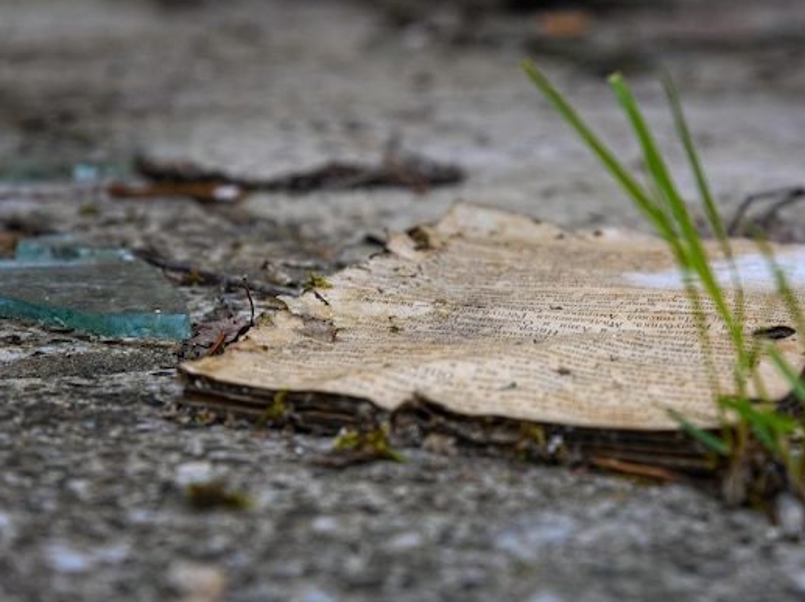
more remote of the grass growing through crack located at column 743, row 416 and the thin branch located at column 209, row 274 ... the thin branch
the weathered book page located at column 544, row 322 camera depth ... 20.4 inches
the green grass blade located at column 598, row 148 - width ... 0.1 inches
